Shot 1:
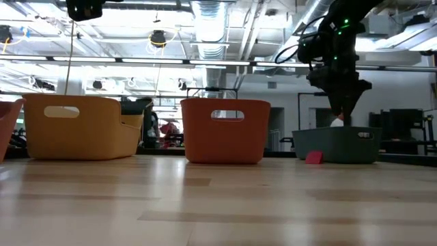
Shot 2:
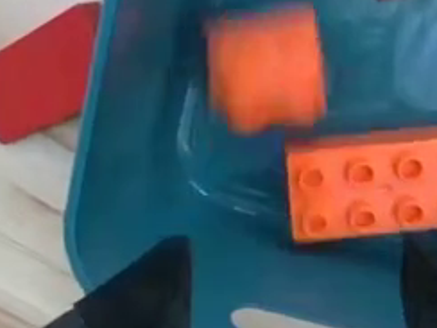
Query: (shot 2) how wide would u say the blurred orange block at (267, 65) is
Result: 3.5 cm
